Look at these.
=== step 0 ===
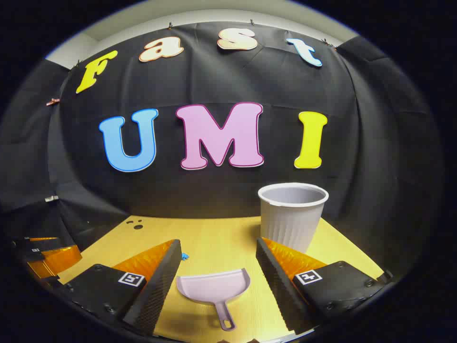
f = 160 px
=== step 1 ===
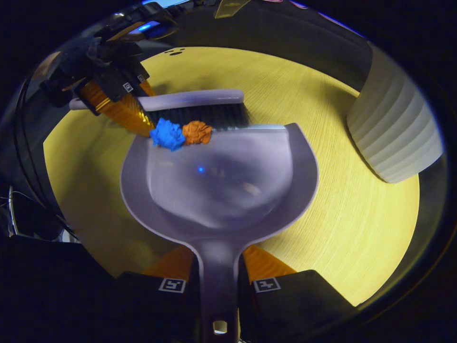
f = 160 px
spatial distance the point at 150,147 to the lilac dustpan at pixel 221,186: 11 cm
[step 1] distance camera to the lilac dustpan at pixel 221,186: 16 cm
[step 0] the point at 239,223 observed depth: 70 cm
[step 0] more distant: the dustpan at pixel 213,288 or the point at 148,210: the point at 148,210
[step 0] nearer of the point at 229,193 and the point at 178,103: the point at 178,103
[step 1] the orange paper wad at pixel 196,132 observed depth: 16 cm
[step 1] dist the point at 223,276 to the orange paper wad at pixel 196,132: 16 cm
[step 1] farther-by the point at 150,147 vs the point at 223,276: 10 cm
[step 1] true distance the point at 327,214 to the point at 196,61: 44 cm
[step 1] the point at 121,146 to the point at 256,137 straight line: 19 cm
